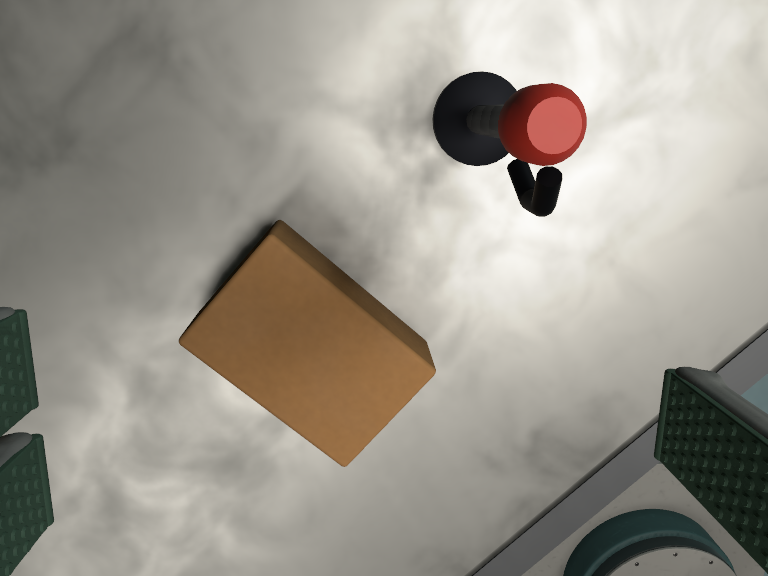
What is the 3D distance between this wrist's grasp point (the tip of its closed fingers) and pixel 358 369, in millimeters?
183

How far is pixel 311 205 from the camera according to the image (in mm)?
379

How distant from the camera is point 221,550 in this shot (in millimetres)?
439

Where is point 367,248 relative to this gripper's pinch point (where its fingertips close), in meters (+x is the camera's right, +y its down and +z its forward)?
(-0.003, -0.058, 0.215)

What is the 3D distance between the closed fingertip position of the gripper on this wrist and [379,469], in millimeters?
270

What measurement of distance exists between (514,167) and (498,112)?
1.01 inches

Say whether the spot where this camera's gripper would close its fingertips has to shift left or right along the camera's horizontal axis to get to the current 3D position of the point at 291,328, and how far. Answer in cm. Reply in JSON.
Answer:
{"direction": "left", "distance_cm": 4.3}

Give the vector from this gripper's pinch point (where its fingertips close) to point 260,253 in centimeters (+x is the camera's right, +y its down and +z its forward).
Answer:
(-5.7, -5.2, 16.2)

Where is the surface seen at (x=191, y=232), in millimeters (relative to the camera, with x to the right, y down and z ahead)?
(-113, -33, 380)

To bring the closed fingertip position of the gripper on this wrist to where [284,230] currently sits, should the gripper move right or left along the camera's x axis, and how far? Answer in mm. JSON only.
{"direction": "left", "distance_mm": 49}

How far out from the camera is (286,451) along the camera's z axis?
421mm

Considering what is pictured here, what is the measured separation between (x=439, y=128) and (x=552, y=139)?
140 millimetres

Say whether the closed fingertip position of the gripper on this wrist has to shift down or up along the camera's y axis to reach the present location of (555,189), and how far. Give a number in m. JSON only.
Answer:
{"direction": "up", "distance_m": 0.073}

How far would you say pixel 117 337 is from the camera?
1.294 ft

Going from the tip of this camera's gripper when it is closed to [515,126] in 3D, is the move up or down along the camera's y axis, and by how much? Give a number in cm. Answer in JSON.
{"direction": "up", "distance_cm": 9.3}

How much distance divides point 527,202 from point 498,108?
5.1 centimetres

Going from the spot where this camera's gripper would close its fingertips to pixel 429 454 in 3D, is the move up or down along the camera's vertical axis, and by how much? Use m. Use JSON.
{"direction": "down", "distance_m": 0.076}

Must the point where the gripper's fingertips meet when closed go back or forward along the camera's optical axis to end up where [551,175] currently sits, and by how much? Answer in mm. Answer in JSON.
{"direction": "forward", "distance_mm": 79}

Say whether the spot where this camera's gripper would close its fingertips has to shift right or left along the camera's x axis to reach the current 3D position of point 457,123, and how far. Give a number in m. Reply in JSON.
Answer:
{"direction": "right", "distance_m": 0.048}

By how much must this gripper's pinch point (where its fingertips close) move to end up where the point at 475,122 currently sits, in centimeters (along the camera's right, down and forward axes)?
(5.5, -12.1, 16.4)
